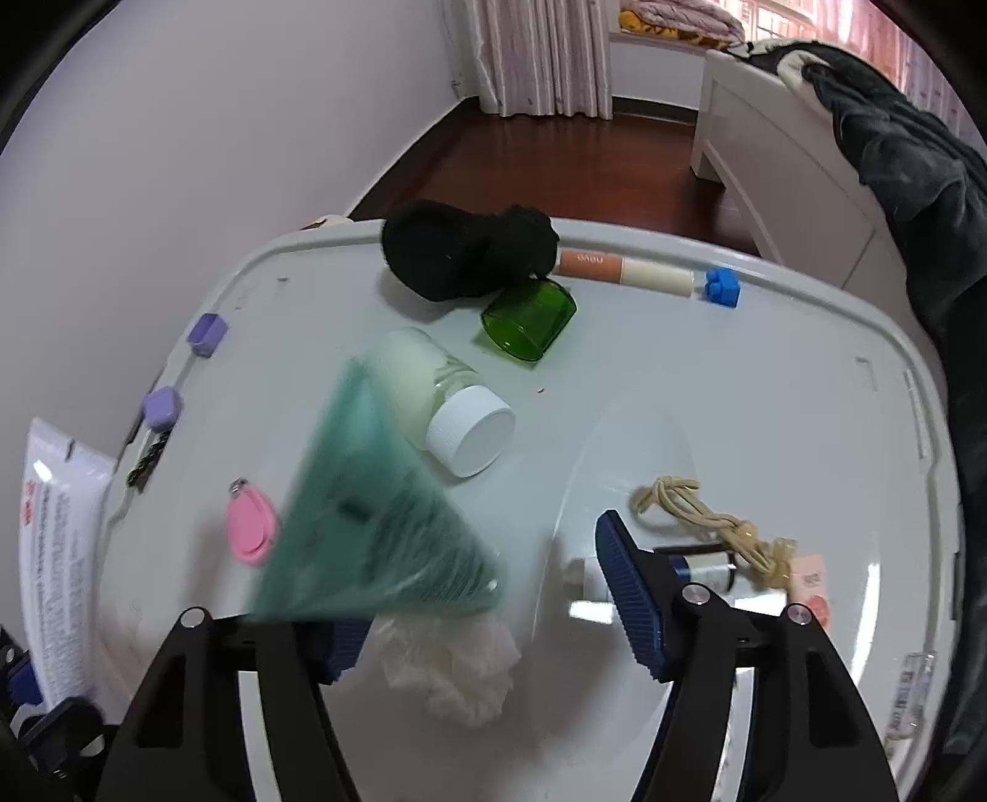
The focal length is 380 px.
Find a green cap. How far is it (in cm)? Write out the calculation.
Position in the image: (528, 321)
Edge pixels: (499, 293), (556, 338)
Size in the image = √((556 - 499)² + (338 - 293)²) = 73 px
Real size ≈ 3.8 cm
Depth = focal length × real size / size in the image = 380 × 3.8 / 73 = 19.8 cm
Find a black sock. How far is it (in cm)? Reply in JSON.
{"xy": [469, 252], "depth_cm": 18.1}
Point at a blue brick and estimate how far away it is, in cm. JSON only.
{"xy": [721, 287], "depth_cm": 19.3}
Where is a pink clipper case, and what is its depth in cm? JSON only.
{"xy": [249, 530], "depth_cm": 16.5}
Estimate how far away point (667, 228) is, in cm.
82.6
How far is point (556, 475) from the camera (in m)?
0.170
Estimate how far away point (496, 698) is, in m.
0.127
